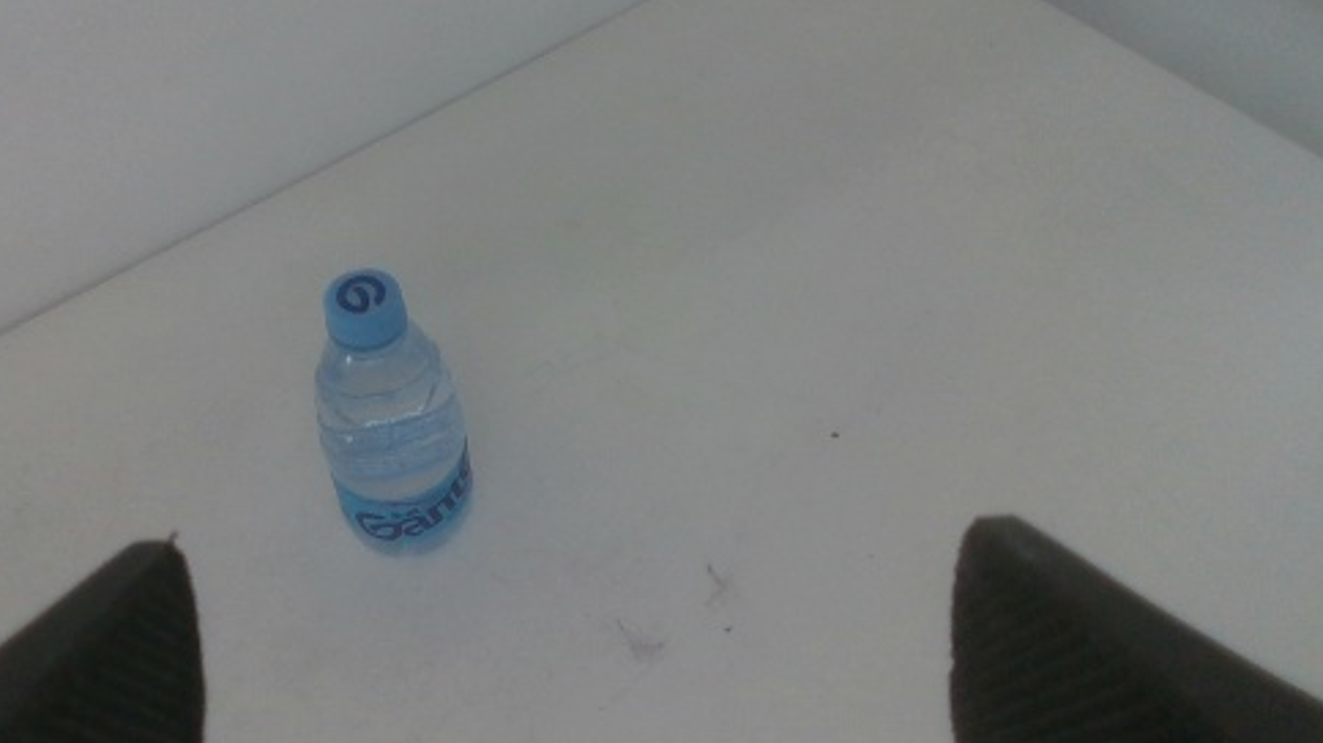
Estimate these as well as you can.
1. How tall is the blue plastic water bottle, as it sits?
16.9 cm
